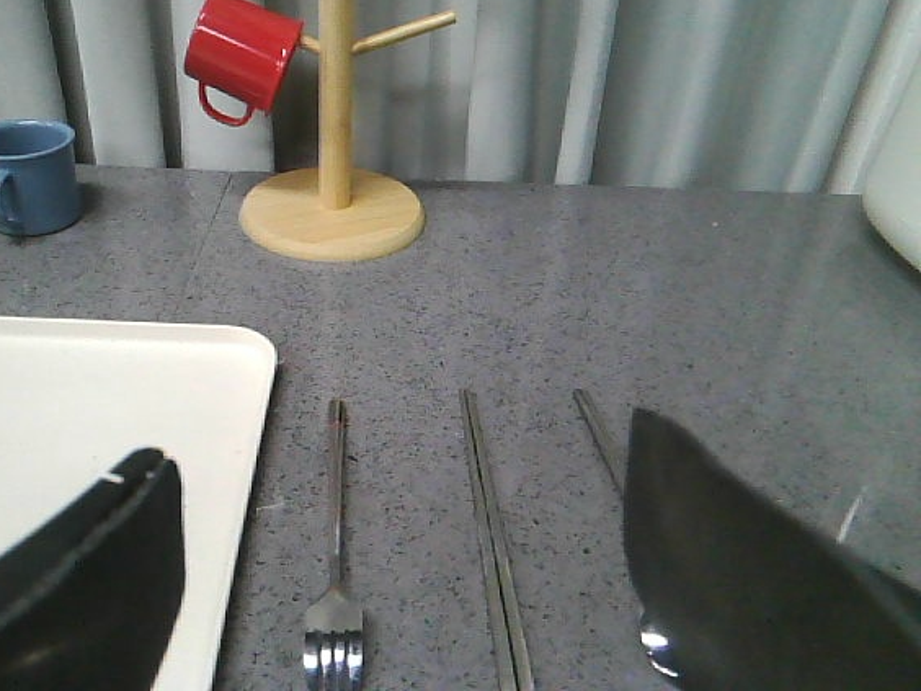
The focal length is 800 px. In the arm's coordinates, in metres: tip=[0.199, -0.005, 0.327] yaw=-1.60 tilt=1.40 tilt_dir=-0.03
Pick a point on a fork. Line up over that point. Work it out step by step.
Fork: pixel (330, 618)
Where the gripper would land: below the image
Gap right in the image: about -0.033 m
Gap up in the image: about 0.140 m
Image right, in the arm's axes = (cos(yaw), sin(yaw)) = (cos(-1.60), sin(-1.60)) = (-0.029, -1.000)
Image up, in the arm's axes = (-sin(yaw), cos(yaw)) = (1.000, -0.029)
Move = gap right * image right + gap up * image up = -0.033 * (-0.029, -1.000) + 0.140 * (1.000, -0.029) = (0.141, 0.029) m
Goal = tip + move = (0.199, -0.005) + (0.141, 0.029) = (0.340, 0.024) m
Length of the move = sqrt(0.141^2 + 0.029^2) = 0.144 m
Lined up before the move (within 0.02 m)? 0.144 >= 0.02, so no
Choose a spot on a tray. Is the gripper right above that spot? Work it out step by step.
Tray: pixel (4, 414)
Where the gripper would land: below the image
Gap right in the image: about -0.219 m
Gap up in the image: about 0.259 m
Image right, in the arm's axes = (cos(yaw), sin(yaw)) = (cos(-1.60), sin(-1.60)) = (-0.029, -1.000)
Image up, in the arm's axes = (-sin(yaw), cos(yaw)) = (1.000, -0.029)
Move = gap right * image right + gap up * image up = -0.219 * (-0.029, -1.000) + 0.259 * (1.000, -0.029) = (0.265, 0.211) m
Goal = tip + move = (0.199, -0.005) + (0.265, 0.211) = (0.464, 0.206) m
Length of the move = sqrt(0.265^2 + 0.211^2) = 0.339 m
Lined up (within 0.02 m)? 0.339 >= 0.02, so no
